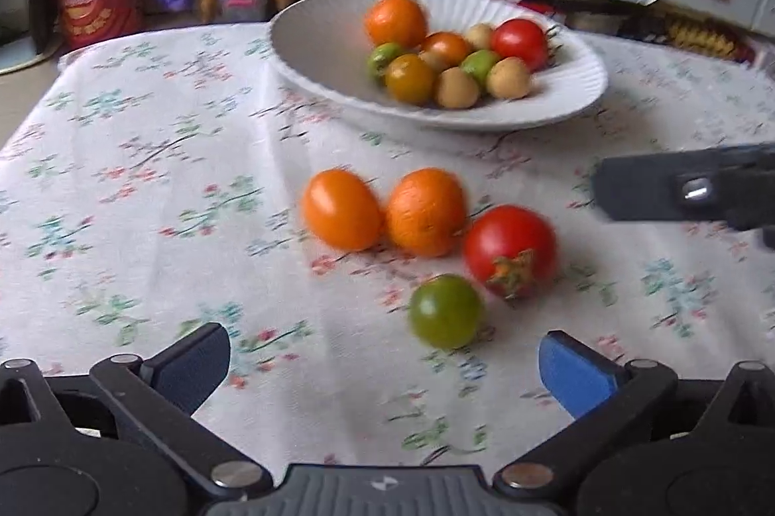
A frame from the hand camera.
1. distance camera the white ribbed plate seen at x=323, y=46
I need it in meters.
0.298 m
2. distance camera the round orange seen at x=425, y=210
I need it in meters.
0.191 m
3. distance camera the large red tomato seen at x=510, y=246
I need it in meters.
0.180 m
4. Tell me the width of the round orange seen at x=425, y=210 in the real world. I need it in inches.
1.2 in
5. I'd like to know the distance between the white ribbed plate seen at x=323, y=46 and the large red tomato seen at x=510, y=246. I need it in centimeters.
18.8 cm
